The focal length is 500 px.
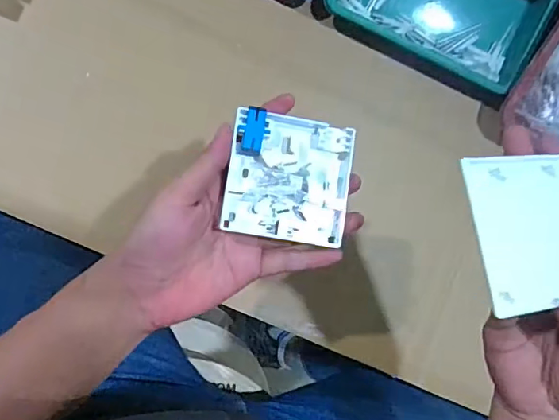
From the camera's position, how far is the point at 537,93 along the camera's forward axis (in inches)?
22.91

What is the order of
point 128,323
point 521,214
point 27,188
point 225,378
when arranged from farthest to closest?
point 225,378 → point 27,188 → point 128,323 → point 521,214

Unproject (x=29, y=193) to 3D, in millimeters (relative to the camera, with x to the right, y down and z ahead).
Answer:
(-277, -18, 553)

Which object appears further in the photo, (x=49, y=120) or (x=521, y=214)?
(x=49, y=120)

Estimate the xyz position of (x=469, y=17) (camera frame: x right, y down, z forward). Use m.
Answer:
(0.221, -0.224, 0.583)

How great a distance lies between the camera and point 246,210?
0.356 metres

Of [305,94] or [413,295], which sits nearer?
[413,295]

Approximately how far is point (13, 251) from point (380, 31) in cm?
46.9

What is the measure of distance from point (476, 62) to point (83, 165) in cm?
47.5

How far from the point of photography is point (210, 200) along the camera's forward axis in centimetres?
34.9

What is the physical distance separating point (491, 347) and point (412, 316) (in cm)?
25.9

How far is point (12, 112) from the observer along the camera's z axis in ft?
1.780

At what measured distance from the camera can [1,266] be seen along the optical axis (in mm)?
518

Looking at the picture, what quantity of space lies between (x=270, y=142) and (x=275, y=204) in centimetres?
4.5

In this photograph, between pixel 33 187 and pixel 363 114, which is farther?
pixel 363 114

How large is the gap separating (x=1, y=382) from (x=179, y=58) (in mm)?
436

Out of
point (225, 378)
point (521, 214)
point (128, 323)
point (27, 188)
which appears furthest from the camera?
point (225, 378)

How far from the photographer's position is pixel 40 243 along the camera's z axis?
20.44 inches

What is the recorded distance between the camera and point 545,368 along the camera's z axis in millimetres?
319

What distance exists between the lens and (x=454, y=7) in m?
0.582

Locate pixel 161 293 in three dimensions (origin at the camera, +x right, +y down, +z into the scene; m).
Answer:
(-0.079, 0.056, 0.334)

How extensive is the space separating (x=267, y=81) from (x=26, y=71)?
284mm

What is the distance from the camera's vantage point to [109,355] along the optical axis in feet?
1.083
